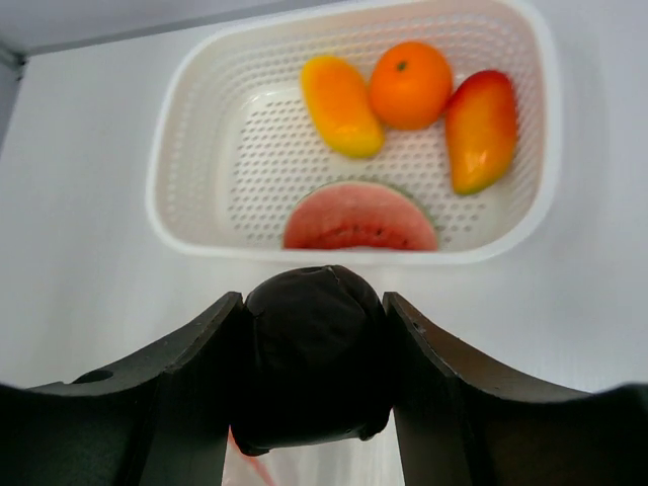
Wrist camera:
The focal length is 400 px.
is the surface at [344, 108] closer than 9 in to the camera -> nope
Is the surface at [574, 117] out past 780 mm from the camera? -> nope
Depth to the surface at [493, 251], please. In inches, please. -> 10.8 in
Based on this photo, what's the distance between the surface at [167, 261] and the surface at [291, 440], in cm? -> 38.6 cm
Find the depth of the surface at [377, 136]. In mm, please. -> 376 mm
